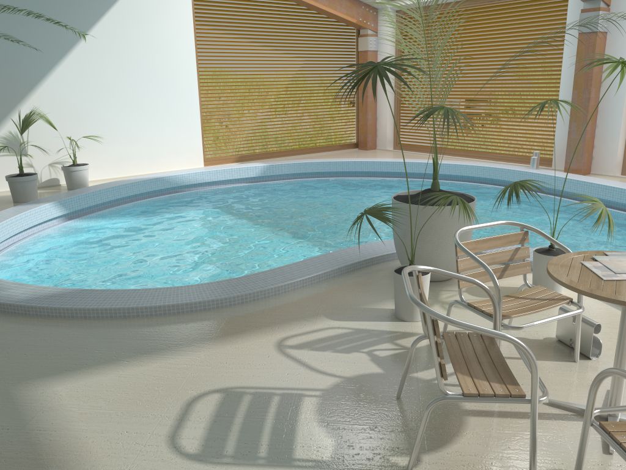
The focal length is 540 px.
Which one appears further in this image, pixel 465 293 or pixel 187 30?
pixel 187 30

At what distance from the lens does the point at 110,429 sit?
8.37ft

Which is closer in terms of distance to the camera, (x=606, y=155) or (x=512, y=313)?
(x=512, y=313)

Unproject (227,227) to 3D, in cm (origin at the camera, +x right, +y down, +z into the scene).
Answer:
(-112, -9, 707)

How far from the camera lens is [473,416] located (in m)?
2.59

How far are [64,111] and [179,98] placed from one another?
78.6 inches

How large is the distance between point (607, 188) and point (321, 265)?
204 inches

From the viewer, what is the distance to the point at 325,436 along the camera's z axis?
2.47 metres

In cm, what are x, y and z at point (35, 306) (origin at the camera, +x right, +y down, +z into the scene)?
(-194, 50, 380)

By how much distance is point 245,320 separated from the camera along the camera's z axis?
3.68 meters

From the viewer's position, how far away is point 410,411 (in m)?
2.64

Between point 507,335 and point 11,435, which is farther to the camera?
point 11,435

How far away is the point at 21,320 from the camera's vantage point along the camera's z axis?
148 inches

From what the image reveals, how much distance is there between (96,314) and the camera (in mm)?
3761

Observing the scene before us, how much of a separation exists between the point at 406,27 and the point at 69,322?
3010 millimetres

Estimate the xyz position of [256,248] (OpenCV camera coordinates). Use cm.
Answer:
(-64, 16, 616)

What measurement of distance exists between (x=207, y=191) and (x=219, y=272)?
430 cm

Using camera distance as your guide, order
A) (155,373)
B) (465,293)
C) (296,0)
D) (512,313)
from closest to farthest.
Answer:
(512,313) < (155,373) < (465,293) < (296,0)

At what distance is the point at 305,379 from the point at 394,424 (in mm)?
590

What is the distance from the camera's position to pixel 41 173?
8.68 m

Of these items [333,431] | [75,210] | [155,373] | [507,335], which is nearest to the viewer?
[507,335]

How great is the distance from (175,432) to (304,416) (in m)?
0.61

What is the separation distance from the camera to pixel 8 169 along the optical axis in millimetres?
8372
